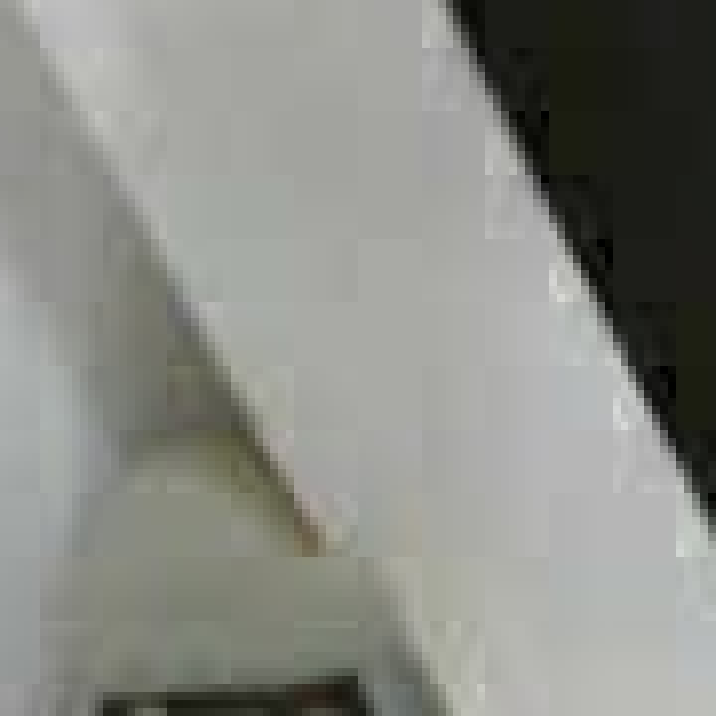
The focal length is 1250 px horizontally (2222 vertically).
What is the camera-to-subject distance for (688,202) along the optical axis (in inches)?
6.04

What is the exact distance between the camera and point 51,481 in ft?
0.464

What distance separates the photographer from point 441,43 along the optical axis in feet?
0.384

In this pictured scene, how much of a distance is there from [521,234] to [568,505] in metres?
0.016

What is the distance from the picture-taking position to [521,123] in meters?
0.149

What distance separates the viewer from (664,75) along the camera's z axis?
0.151 metres

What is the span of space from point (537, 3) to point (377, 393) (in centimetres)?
4.1

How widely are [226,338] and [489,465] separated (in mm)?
26

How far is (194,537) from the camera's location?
0.128 meters

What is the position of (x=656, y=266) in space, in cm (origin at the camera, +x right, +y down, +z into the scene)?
(3.4, -0.6, 15.4)

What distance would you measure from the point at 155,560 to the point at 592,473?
0.043 meters

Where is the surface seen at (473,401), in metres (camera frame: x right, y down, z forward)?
(0.011, 0.002, 0.121)

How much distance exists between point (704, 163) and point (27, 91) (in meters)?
0.077

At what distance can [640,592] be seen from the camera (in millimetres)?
127

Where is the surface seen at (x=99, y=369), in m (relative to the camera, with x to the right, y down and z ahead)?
(-0.029, 0.001, 0.141)

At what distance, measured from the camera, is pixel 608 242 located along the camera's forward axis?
152 millimetres

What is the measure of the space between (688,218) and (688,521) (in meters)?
0.033

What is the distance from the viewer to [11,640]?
0.468 feet
